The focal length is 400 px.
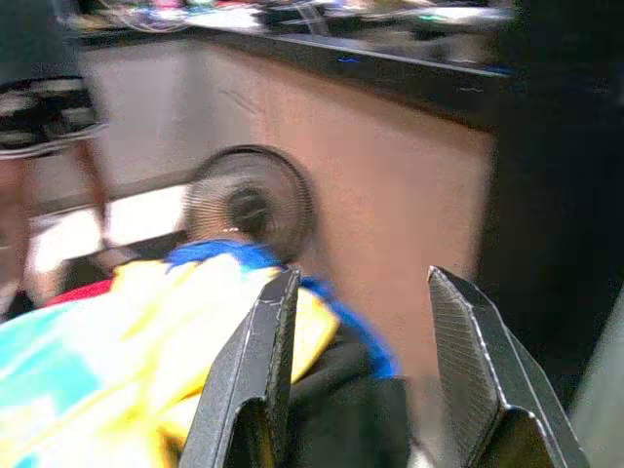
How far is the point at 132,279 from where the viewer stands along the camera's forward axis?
0.352 metres

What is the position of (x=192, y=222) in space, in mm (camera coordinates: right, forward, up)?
(-287, 909, 28)

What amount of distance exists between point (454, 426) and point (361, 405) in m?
0.121

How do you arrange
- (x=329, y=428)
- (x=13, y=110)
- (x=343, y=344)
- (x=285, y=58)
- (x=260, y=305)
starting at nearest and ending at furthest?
(x=260, y=305), (x=329, y=428), (x=343, y=344), (x=285, y=58), (x=13, y=110)

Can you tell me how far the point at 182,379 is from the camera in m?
0.192

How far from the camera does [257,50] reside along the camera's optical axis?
1.065 meters

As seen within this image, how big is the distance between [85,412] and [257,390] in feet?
0.552

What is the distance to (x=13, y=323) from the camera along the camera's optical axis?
281 millimetres

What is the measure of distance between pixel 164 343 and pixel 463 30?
16.52 inches

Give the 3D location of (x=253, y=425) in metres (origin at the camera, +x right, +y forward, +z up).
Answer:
(-0.011, 0.067, -0.032)

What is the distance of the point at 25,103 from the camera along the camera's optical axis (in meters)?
1.150

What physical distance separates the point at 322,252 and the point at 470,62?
73.3cm

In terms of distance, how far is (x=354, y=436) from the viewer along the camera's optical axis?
0.189 meters

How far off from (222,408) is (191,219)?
887 millimetres

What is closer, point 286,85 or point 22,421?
point 22,421

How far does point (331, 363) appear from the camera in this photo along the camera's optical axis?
201 mm

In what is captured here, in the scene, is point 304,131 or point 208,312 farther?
point 304,131

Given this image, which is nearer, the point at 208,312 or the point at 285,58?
the point at 208,312

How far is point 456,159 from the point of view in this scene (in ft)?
1.562

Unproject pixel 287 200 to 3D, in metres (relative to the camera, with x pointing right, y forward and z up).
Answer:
(-0.077, 0.966, 0.084)

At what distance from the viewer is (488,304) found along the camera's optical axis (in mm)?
86

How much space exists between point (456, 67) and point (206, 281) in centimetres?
33.9

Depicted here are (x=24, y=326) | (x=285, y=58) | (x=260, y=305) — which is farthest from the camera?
(x=285, y=58)
